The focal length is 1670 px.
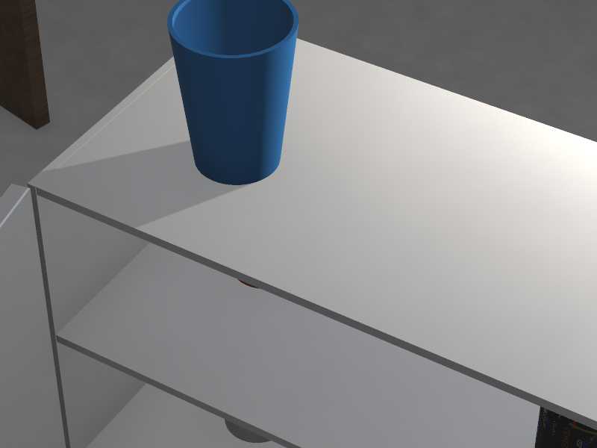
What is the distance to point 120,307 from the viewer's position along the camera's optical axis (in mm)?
1173

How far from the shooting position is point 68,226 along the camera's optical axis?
3.665 feet

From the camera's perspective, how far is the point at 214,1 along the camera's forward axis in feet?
3.441

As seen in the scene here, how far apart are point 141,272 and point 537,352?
35.3 centimetres

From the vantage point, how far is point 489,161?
108.5cm

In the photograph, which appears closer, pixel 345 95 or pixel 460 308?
pixel 460 308

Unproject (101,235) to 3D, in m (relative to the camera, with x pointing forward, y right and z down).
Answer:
(1.159, -0.137, 0.008)

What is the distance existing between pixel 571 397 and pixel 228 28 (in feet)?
1.066

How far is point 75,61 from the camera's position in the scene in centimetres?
317.9

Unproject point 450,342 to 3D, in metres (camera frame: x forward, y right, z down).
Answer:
(0.959, 0.087, 0.068)

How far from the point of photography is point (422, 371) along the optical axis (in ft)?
3.692

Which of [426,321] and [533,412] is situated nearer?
[426,321]

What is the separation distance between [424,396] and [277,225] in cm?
16.6

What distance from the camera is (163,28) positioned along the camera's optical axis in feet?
10.704

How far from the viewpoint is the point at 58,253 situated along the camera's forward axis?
3.668 feet

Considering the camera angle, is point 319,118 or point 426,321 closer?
point 426,321

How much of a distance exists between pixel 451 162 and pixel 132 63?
2.146 m
